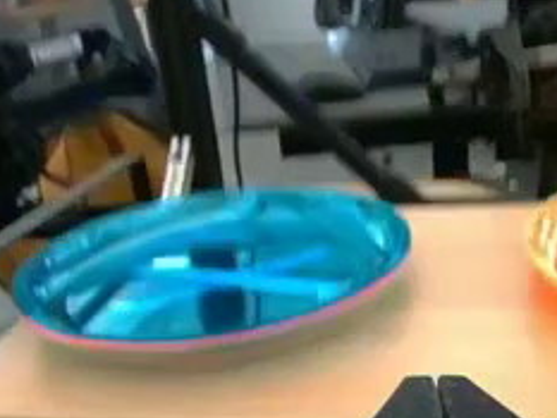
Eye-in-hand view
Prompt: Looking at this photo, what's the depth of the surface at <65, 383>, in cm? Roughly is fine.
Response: about 27 centimeters

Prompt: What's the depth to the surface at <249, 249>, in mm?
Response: about 358 millimeters

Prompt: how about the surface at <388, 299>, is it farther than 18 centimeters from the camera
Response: yes

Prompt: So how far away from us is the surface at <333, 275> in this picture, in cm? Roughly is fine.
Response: about 32 centimeters

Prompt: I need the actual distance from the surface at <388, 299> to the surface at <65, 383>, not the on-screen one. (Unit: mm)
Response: about 124 millimeters

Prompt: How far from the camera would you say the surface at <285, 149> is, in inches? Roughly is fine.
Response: about 41 inches

